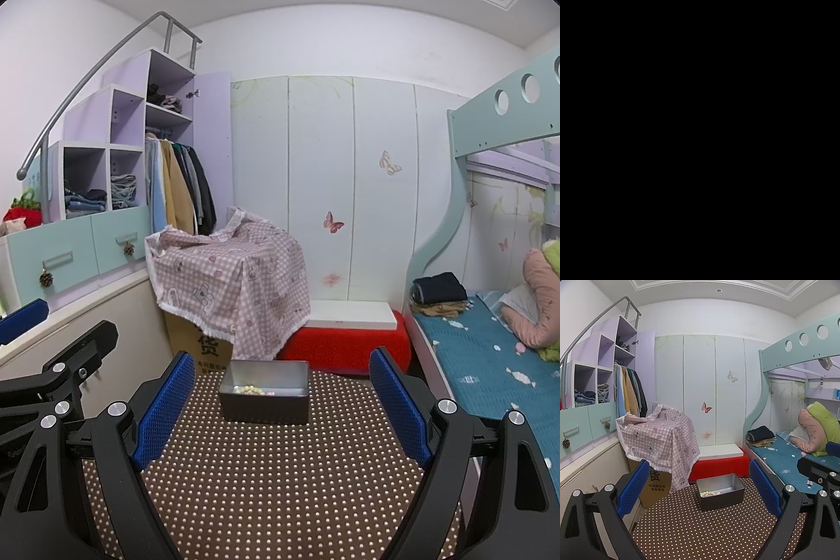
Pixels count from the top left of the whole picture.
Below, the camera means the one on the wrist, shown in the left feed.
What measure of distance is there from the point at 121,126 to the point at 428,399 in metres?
1.54

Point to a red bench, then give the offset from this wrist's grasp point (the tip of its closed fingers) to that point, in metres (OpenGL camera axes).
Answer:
[349, 345], offset (0.379, -0.316, -1.272)

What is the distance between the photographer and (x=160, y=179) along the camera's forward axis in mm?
1119

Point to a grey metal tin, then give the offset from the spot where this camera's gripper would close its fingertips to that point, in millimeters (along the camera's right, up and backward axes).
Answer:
[265,396], offset (-23, -136, -246)

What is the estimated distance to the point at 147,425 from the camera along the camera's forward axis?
2.71 inches

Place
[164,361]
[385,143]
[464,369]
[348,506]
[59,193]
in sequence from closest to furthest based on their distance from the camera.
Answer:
[348,506] < [59,193] < [464,369] < [164,361] < [385,143]

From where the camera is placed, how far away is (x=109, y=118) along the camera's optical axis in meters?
0.80

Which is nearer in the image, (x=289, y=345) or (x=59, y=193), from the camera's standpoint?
(x=59, y=193)

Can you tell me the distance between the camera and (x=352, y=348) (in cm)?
140.2

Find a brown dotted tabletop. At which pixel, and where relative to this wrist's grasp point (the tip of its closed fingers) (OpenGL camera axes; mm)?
[276, 483], offset (-6, -232, -154)

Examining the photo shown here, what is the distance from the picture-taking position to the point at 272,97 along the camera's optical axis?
1399 mm

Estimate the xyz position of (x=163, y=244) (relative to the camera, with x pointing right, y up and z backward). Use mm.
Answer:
(-515, 160, -1088)

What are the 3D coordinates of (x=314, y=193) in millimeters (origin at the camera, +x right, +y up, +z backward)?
(212, 520, -1547)

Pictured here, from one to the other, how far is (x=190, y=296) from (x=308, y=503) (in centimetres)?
91.1

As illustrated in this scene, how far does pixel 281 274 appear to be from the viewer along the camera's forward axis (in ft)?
4.24

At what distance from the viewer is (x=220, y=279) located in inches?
38.04

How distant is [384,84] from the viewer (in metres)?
1.24

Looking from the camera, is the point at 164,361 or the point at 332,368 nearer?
the point at 164,361

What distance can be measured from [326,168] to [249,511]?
5.271 feet

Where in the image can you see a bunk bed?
[520,371]

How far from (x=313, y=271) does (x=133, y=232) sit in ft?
3.58
